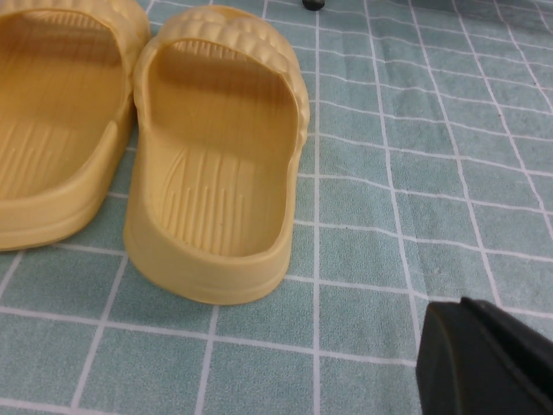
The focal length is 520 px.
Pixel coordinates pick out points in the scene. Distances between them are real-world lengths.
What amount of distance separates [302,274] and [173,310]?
0.066 meters

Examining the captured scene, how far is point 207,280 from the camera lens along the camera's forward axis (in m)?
0.220

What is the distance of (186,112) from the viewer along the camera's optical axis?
0.319m

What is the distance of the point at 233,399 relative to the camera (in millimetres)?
208

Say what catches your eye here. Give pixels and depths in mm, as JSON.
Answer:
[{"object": "yellow slides", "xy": [213, 162], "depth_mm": 289}]

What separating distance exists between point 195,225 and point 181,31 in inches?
4.14

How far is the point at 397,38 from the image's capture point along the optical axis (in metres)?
0.468

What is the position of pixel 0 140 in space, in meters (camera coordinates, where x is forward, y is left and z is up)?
(0.274, 0.147, 0.036)

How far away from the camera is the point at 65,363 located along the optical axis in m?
0.208

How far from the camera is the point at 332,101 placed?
0.377m

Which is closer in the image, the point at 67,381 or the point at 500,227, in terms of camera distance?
the point at 67,381

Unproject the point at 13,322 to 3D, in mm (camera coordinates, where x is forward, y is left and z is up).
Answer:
(218, 112, -49)

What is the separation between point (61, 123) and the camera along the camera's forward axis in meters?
0.292

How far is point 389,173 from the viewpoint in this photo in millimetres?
330

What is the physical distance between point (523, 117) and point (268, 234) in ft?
0.849

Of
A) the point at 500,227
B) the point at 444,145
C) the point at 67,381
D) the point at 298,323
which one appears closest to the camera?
the point at 67,381

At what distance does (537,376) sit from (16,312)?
0.672 ft

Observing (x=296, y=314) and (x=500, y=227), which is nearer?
(x=296, y=314)
